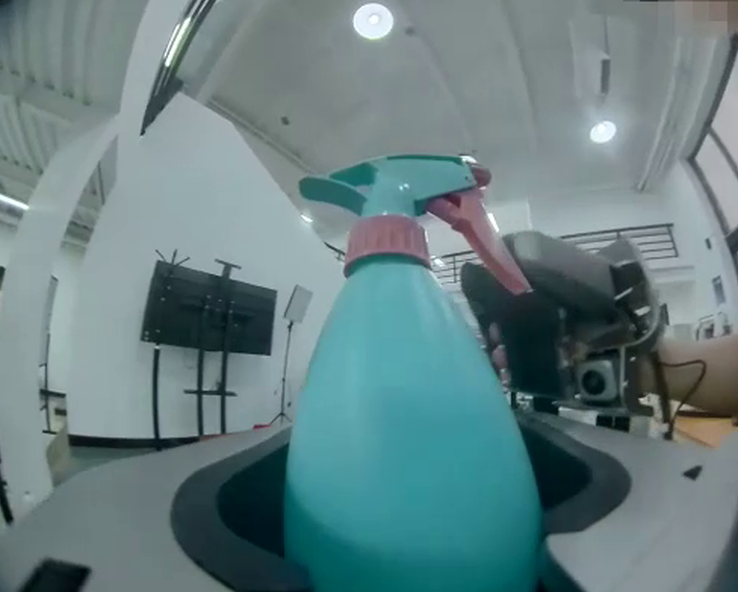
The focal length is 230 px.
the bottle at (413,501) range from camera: 3.4 cm
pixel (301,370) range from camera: 186.7 cm
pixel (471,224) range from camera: 11.3 cm
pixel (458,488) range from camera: 3.8 cm
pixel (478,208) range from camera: 11.8 cm
